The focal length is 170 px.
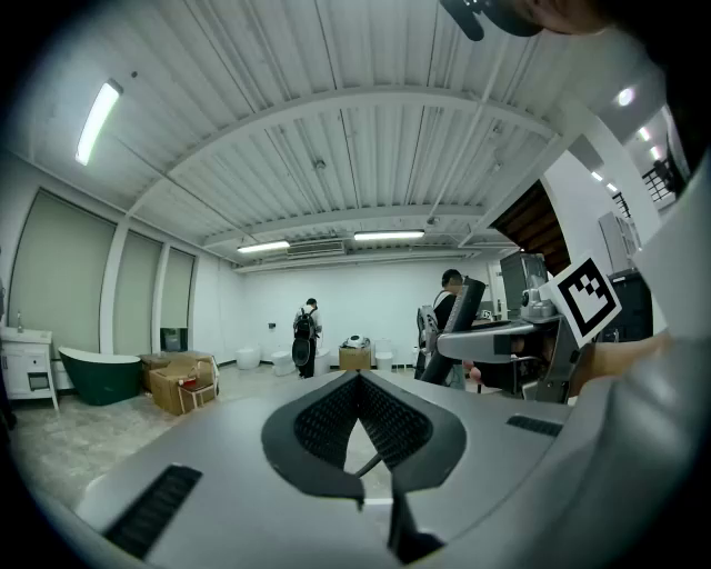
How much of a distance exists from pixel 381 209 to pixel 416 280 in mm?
2023

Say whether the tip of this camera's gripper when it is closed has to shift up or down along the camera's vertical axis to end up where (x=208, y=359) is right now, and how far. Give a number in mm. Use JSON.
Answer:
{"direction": "down", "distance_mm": 926}

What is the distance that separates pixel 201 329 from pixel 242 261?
6.832 ft

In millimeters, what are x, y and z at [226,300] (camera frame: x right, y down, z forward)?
(-3329, 418, 3685)

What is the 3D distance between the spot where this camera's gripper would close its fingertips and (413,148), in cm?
215.9

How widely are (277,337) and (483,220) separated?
201.43 inches

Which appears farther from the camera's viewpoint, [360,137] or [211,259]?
[211,259]

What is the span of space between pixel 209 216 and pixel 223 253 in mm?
1464

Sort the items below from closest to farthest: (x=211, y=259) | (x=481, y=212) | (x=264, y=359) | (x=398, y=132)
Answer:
(x=398, y=132)
(x=481, y=212)
(x=211, y=259)
(x=264, y=359)

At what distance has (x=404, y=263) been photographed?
13.027ft

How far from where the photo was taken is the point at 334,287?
13.207ft

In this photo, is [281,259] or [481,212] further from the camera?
[281,259]

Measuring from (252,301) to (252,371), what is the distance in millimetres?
1882

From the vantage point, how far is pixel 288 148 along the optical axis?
1.413m

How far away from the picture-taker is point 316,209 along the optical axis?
254.5cm

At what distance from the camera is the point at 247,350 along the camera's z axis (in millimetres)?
3446

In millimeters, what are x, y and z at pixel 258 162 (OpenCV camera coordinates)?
(-1117, -1402, 1518)

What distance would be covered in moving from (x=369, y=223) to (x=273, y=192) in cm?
173.5

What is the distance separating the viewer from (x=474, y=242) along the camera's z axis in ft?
11.181

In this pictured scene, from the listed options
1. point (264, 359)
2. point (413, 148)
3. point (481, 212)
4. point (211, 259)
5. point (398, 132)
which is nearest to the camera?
point (398, 132)

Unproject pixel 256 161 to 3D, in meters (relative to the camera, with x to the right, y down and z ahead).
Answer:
(-1.134, -1.404, 1.495)

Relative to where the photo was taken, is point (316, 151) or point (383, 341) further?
point (383, 341)

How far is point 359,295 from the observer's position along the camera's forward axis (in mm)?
3933

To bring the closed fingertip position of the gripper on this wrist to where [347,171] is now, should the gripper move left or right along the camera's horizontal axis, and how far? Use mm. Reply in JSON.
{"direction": "left", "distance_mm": 110}

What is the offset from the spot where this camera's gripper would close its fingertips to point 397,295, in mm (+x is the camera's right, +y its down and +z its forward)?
(968, 196, 3739)

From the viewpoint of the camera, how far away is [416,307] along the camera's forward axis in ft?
12.318

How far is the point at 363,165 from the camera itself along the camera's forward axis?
1.737m
